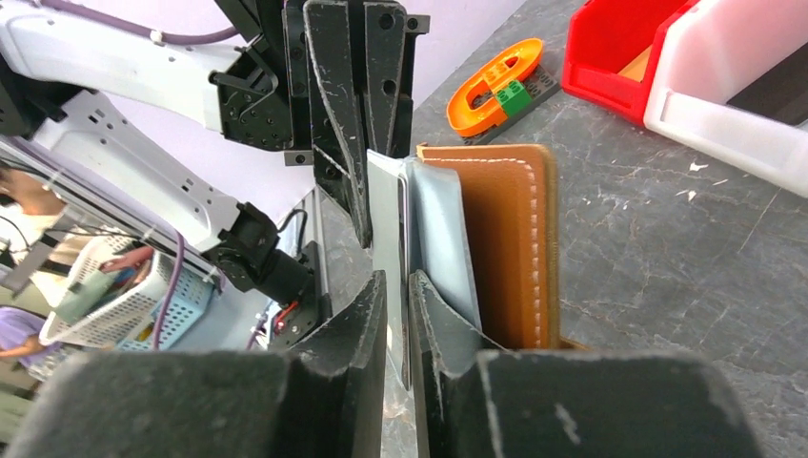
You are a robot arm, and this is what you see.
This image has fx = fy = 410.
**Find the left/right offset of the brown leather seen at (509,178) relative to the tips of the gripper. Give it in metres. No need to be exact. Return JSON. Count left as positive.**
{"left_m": -0.03}

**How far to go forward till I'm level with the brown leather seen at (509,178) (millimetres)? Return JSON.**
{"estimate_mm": 5}

